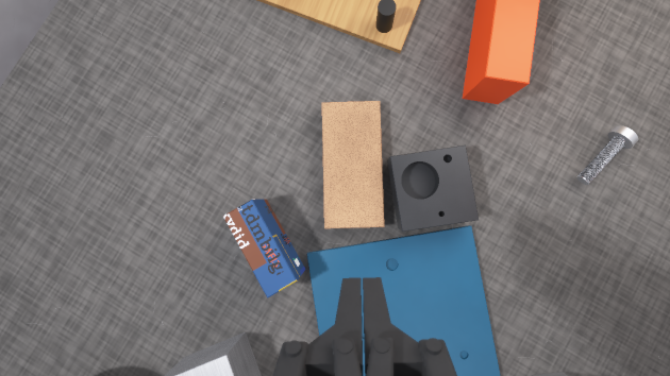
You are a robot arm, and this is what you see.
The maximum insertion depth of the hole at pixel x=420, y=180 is 0.7 in.
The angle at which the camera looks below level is 86 degrees.
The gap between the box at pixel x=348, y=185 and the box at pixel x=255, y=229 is 1.4 in.
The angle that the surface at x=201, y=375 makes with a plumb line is 90 degrees.
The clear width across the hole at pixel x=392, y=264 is 0.4 in.
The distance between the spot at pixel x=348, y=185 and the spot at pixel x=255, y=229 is 3.5 in.
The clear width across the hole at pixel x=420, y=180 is 1.3 in.
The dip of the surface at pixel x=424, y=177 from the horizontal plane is 0 degrees.
